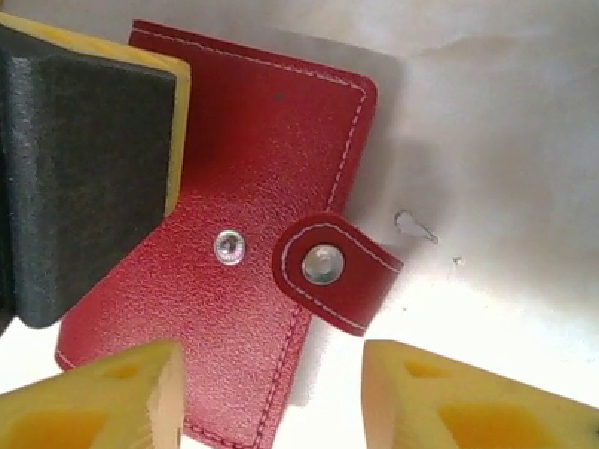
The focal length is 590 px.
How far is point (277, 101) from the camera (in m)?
0.15
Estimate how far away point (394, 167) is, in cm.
15.3
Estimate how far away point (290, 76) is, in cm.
14.9
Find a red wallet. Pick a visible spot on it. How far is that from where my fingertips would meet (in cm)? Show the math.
Where the fingertips would meet: at (273, 368), depth: about 9.3 cm
Red wallet: at (257, 253), depth: about 15.3 cm
Forward = object depth - fingertip depth = 15.3 - 9.3 = 6.0 cm
Right of the fingertips: about -0.4 cm
Down from the fingertips: about -0.8 cm
Distance = sqrt(forward^2 + right^2 + down^2) = sqrt(6.0^2 + (-0.4)^2 + (-0.8)^2) = 6.1 cm
